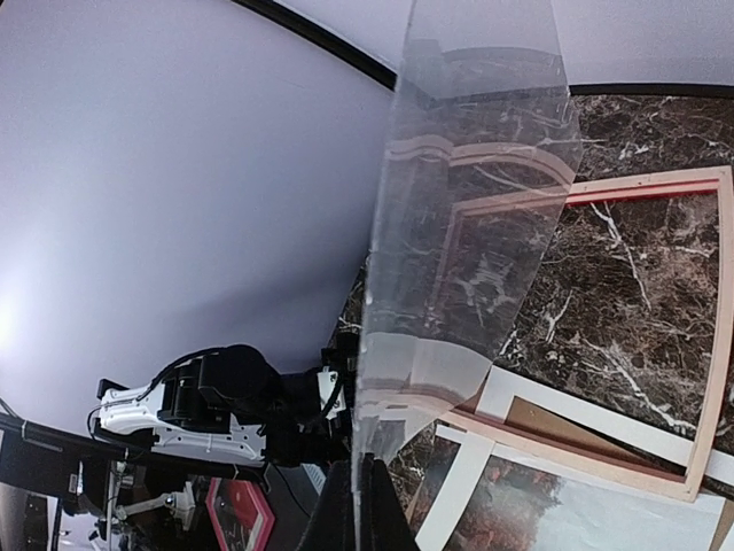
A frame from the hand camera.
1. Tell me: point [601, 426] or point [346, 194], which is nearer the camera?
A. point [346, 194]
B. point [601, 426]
B
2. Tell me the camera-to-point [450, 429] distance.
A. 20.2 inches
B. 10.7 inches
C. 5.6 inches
A
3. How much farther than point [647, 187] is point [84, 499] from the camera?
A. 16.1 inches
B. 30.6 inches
A
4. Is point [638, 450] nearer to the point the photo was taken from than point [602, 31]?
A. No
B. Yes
B
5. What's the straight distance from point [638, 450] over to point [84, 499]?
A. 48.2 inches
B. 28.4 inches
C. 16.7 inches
A
